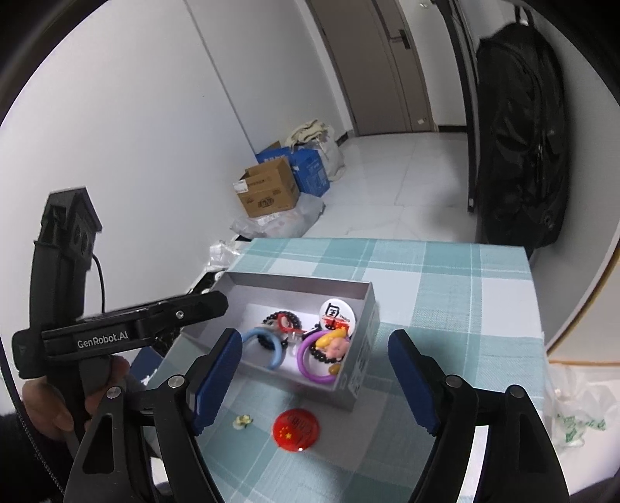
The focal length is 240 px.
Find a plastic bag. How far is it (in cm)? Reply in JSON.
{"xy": [293, 222], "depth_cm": 109.9}
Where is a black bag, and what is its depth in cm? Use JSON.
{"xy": [515, 213], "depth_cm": 29.6}
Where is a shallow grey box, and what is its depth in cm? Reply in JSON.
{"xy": [255, 296], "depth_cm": 29.1}
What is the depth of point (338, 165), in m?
1.55
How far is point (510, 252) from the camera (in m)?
0.22
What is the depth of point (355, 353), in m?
0.17
